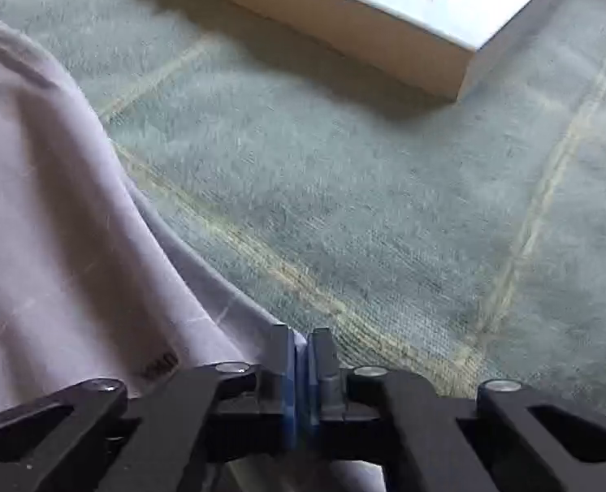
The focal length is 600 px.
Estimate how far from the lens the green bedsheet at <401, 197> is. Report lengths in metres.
0.208 m
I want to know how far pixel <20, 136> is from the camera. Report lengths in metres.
0.208 m
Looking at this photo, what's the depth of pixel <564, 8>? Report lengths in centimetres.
30.9 cm
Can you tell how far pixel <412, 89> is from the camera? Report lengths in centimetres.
24.7 cm
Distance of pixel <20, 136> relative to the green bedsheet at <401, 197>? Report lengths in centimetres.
14.2 cm
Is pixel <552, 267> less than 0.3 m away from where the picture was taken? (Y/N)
Y
